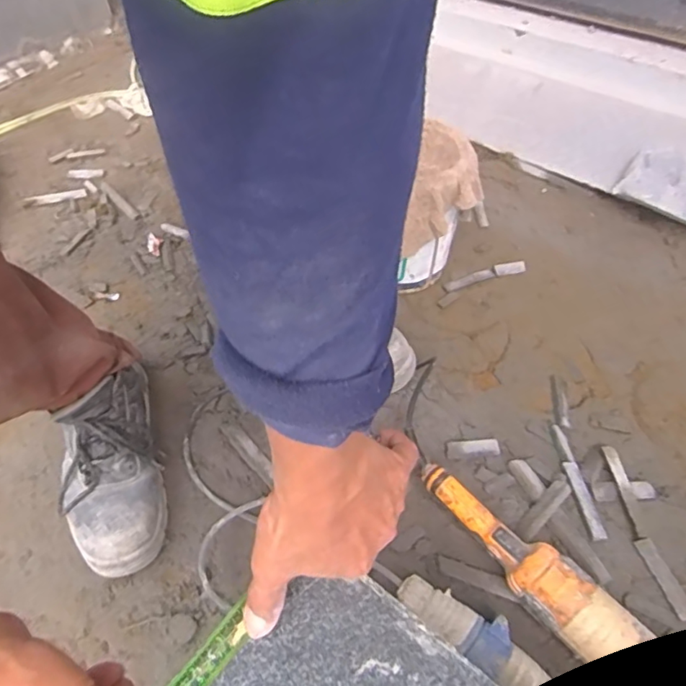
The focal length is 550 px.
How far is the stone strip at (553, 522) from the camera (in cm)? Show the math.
Edges: (509, 461), (609, 582)
True size ~ 18.4 cm
Apparent size = sqrt((609 - 509)**2 + (582 - 461)**2) = 157 px
Depth = focal length * true size / apparent size = 550 * 18.4 / 157 = 64.5 cm
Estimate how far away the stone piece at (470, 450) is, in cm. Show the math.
Edges: (446, 451), (500, 447)
True size ~ 6.9 cm
Apparent size = sqrt((500 - 446)**2 + (451 - 447)**2) = 54 px
Depth = focal length * true size / apparent size = 550 * 6.9 / 54 = 70.3 cm
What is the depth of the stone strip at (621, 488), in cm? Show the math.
Edges: (609, 446), (642, 539)
True size ~ 12.0 cm
Apparent size = sqrt((642 - 609)**2 + (539 - 446)**2) = 99 px
Depth = focal length * true size / apparent size = 550 * 12.0 / 99 = 66.7 cm
